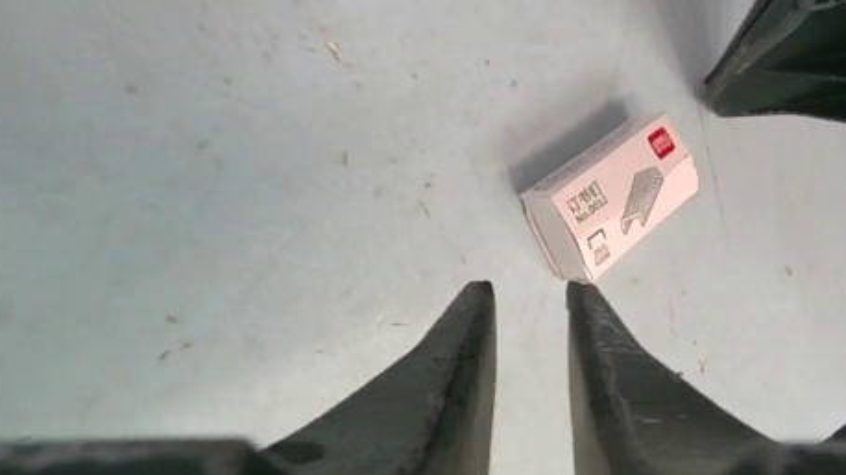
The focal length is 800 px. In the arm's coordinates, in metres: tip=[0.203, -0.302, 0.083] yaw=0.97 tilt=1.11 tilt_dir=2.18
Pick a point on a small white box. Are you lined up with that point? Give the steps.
Small white box: pixel (595, 206)
Going straight down, the gripper lands at: (366, 301)
Offset right in the picture ≈ 0.063 m
Offset up in the picture ≈ 0.027 m
Picture right, in the arm's axes = (cos(yaw), sin(yaw)) = (cos(0.97), sin(0.97)) = (0.565, 0.825)
Picture up, in the arm's axes = (-sin(yaw), cos(yaw)) = (-0.825, 0.565)
Move = offset right * picture right + offset up * picture up = 0.063 * (0.565, 0.825) + 0.027 * (-0.825, 0.565) = (0.013, 0.067) m
Goal = tip + move = (0.203, -0.302) + (0.013, 0.067) = (0.216, -0.235) m
Length of the move = sqrt(0.013^2 + 0.067^2) = 0.068 m
Lined up (within 0.02 m)? 0.068 >= 0.02, so no
